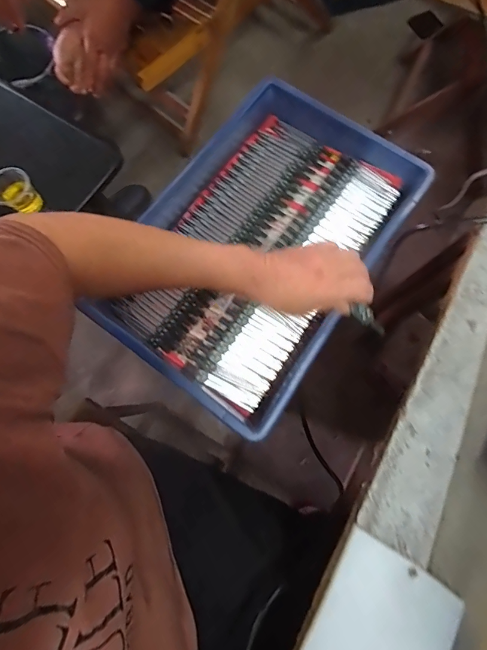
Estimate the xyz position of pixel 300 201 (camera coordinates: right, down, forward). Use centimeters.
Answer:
(8.8, -19.2, 55.5)

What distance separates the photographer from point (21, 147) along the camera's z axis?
0.552 metres

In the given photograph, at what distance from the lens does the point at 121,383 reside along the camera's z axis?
0.986 m

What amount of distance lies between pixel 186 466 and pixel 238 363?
13.3 centimetres

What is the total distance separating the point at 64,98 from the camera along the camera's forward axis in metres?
0.966

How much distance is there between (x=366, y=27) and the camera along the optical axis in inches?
42.99

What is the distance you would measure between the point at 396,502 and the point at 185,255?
0.273m

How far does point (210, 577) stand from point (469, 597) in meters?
0.220

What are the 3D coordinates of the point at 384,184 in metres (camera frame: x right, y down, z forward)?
(0.217, -0.217, 0.546)

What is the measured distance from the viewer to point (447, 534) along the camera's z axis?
0.335 metres

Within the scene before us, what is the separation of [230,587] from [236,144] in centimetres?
54.0

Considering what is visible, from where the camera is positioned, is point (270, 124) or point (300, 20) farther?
point (300, 20)

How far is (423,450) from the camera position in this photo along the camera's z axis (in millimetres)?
344

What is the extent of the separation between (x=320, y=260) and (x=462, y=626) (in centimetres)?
30.3

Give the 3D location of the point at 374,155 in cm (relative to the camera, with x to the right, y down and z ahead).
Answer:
(19.7, -25.5, 52.9)

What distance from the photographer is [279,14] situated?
1.133m

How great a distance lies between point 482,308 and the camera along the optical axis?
36.1cm

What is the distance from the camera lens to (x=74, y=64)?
0.686 metres

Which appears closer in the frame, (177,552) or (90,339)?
(177,552)

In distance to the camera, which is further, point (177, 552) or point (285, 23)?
point (285, 23)

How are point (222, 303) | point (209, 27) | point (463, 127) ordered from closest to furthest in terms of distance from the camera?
point (222, 303) < point (209, 27) < point (463, 127)

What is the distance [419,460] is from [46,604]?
27.9 cm

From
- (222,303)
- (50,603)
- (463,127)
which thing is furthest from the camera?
(463,127)
